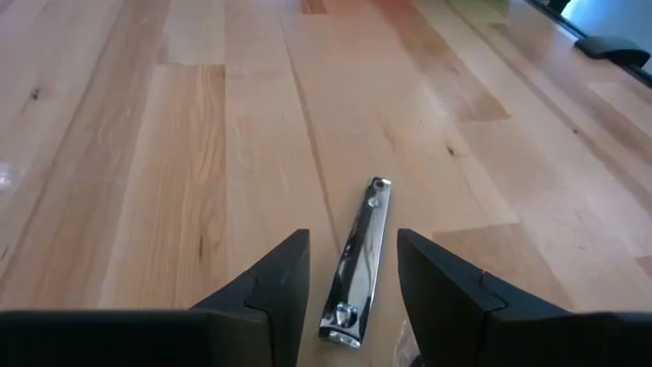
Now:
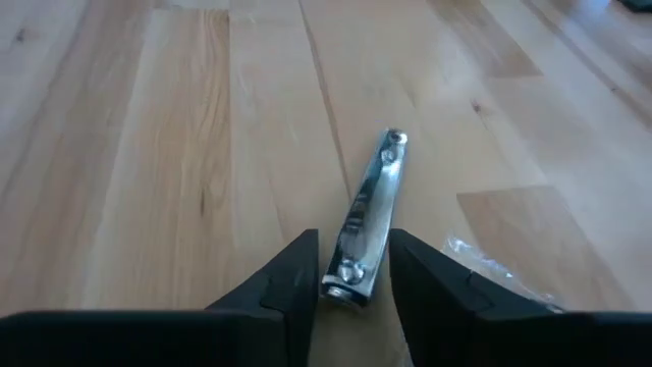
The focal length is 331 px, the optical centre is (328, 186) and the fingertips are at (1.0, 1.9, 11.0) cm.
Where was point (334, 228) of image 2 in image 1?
[327, 278]
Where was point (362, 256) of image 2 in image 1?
[354, 299]
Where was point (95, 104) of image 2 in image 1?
[103, 156]
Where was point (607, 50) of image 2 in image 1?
[569, 94]
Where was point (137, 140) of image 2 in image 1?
[141, 189]
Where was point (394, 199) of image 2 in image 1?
[381, 244]
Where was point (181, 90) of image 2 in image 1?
[181, 141]
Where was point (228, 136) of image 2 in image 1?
[224, 183]
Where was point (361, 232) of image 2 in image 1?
[352, 275]
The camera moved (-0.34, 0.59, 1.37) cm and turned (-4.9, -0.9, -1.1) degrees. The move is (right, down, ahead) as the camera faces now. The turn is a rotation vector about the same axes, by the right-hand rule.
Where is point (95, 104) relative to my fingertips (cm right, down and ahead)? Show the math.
In image 1: (103, 156)
Lens distortion: small
Without the rotation = (103, 156) rotated by (4.9, 0.9, 1.1) degrees = (109, 123)
Shift in y = 123 - 104 = 19 px
Pixels from centre = 123 - 186 = -63 px
Depth = (focal length · move down - pixels from centre · move ahead) / shift = (331 · 0.59 - (-63) · 1.37) / 19 = (195.29 - (-86.31)) / 19 = 281.6 / 19 = 14.8 cm
Right of the camera ≈ -10.6 cm
Down from the camera ≈ -3.7 cm
Offset = (right, down, depth) - fingertips = (-10.6, -3.7, 14.8) - (1.0, 1.9, 11.0) = (-11.6, -5.6, 3.8) cm
Between the fingers? no
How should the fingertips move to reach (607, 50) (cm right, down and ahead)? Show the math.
In image 1: (569, 94)
Lens distortion: small
Without the rotation = (569, 94) rotated by (4.9, 0.9, 1.1) degrees = (586, 66)
Shift in x = 586 - 607 = -21 px
Pixels from centre = 586 - 328 = 258 px
Depth = (focal length · move right - pixels from centre · move ahead) / shift = (331 · (-0.34) - 258 · 1.37) / (-21) = (-112.54 - 353.46) / (-21) = -466 / (-21) = 22.2 cm
Right of the camera ≈ 19.0 cm
Down from the camera ≈ -9.3 cm
Offset = (right, down, depth) - fingertips = (19.0, -9.3, 22.2) - (1.0, 1.9, 11.0) = (18.0, -11.2, 11.2) cm
Between the fingers? no
